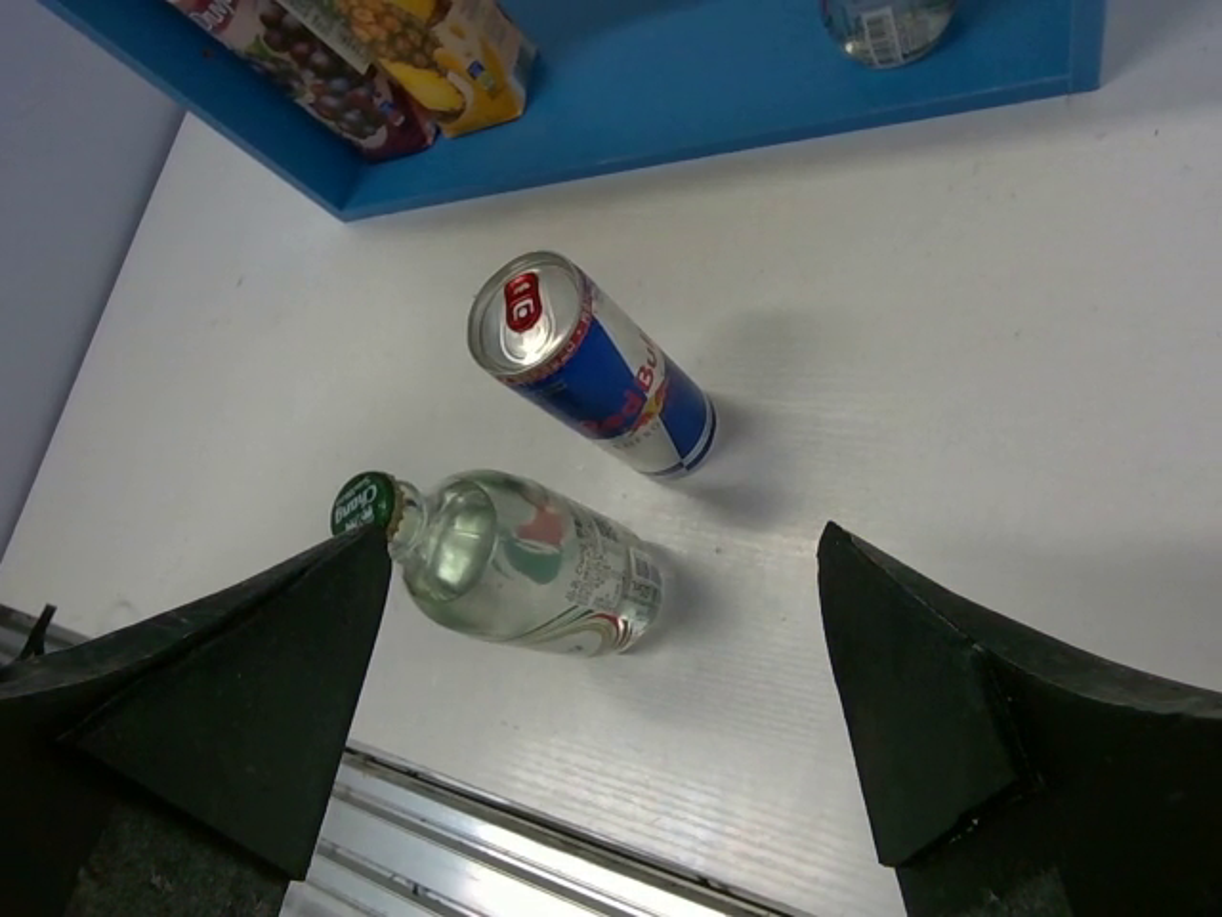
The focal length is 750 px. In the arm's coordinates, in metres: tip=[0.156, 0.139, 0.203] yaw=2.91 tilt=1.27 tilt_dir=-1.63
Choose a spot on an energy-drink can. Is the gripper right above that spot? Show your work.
Energy-drink can: at (594, 369)
Spot straight below the gripper: (848, 643)
Error right in the image ≈ -0.059 m
Error up in the image ≈ 0.093 m
Image right, in the arm's axes = (cos(yaw), sin(yaw)) = (cos(2.91), sin(2.91)) = (-0.973, 0.230)
Image up, in the arm's axes = (-sin(yaw), cos(yaw)) = (-0.230, -0.973)
Move = error right × image right + error up × image up = -0.059 × (-0.973, 0.230) + 0.093 × (-0.230, -0.973) = (0.036, -0.104) m
Goal = tip + move = (0.156, 0.139) + (0.036, -0.104) = (0.192, 0.035) m
Length of the move = √(0.036² + (-0.104)²) = 0.110 m
Lined up (within 0.02 m)? 0.110 ≥ 0.02, so no
